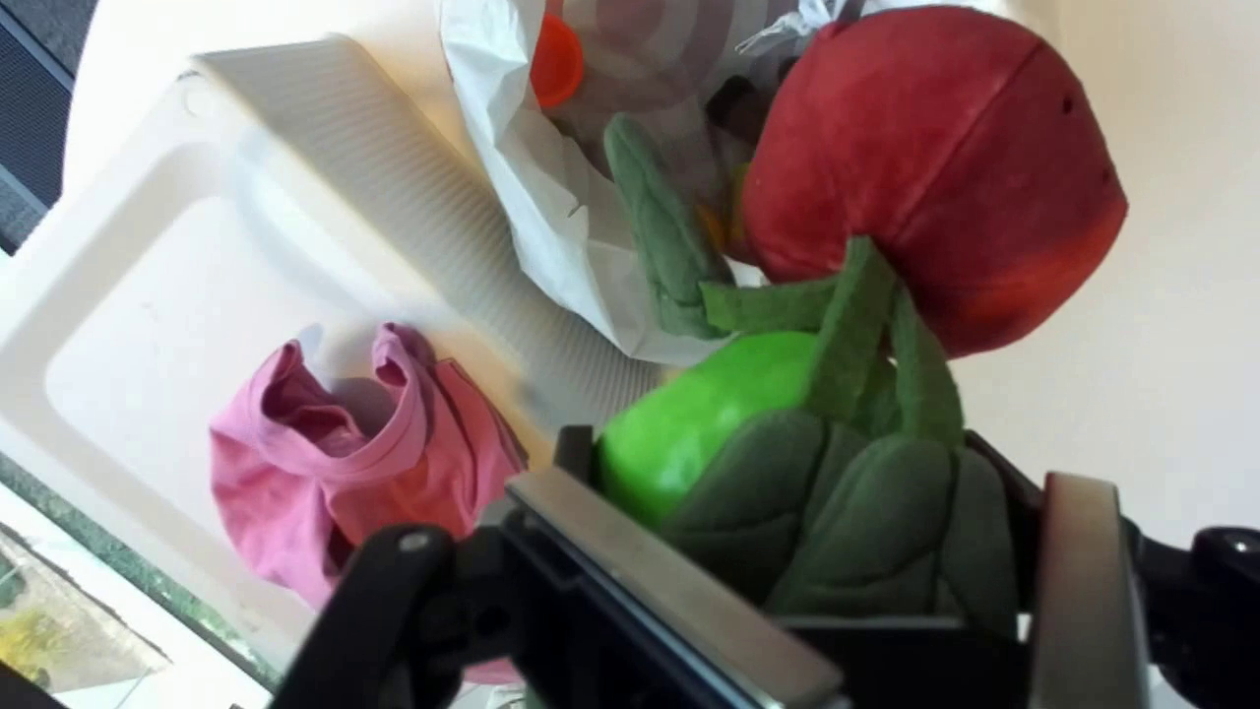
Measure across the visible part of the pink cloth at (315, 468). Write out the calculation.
True size ≈ 15.4 cm
Endpoints: (221, 516), (479, 388)
Size in pixels = √((479 − 221)² + (516 − 388)²) = 288 px
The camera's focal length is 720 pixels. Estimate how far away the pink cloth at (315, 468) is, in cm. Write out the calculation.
Depth = focal length × true size / size in pixels = 720 × 15.4 / 288 = 38.5 cm
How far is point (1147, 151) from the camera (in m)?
0.49
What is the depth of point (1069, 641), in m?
0.08
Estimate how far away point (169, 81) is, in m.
0.33
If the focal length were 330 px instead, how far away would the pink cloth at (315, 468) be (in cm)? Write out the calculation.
Depth = focal length × true size / size in pixels = 330 × 15.4 / 288 = 17.6 cm
